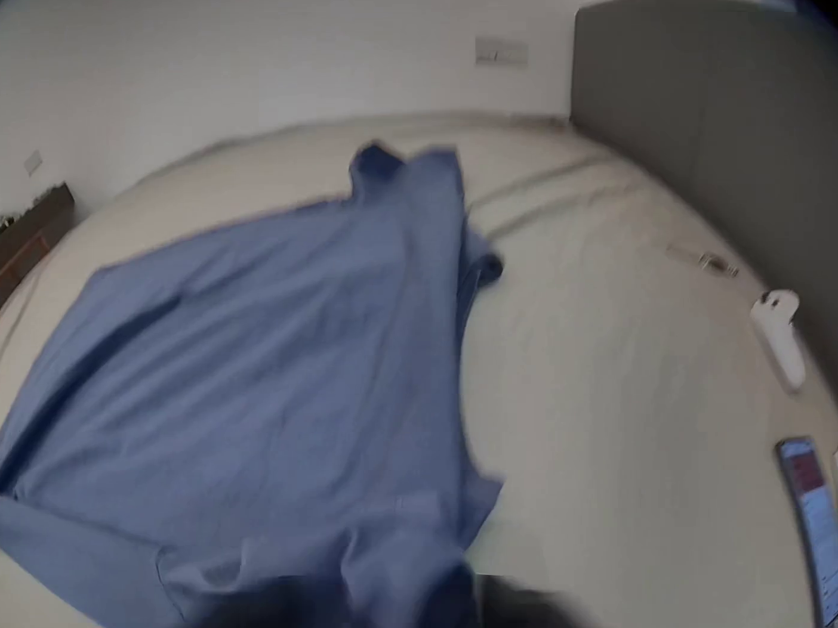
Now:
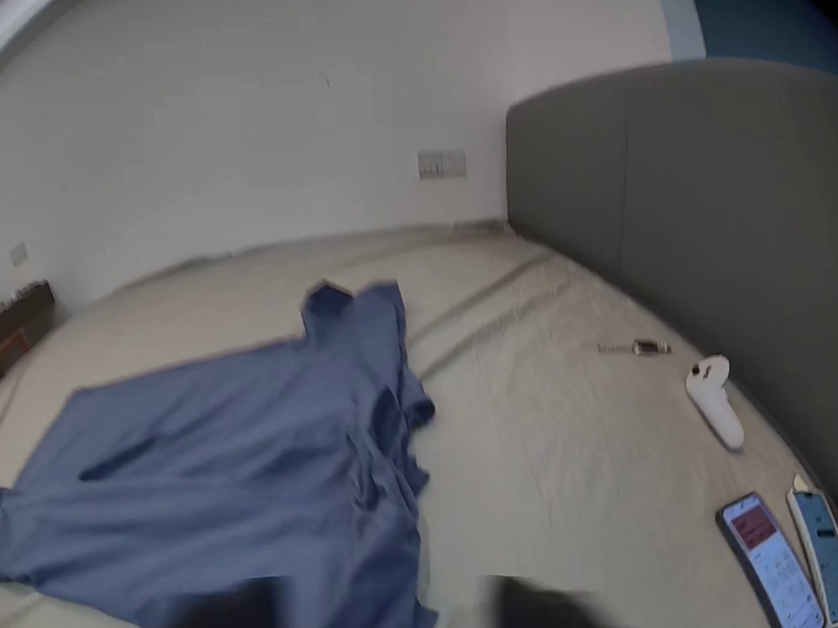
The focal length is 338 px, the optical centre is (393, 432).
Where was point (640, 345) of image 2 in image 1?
[709, 260]
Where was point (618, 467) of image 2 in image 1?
[690, 365]
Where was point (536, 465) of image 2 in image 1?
[610, 341]
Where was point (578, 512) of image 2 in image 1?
[651, 398]
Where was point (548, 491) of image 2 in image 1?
[622, 369]
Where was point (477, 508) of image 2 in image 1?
[548, 372]
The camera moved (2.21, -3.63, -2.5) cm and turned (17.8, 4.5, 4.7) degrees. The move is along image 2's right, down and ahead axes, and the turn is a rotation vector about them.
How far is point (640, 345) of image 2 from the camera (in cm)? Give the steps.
In image 1: (709, 260)
Lens distortion: too large to triangulate
Depth by eye: about 39.2 cm
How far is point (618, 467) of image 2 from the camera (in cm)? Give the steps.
In image 1: (690, 365)
Lens distortion: too large to triangulate
Depth by eye: about 24.9 cm
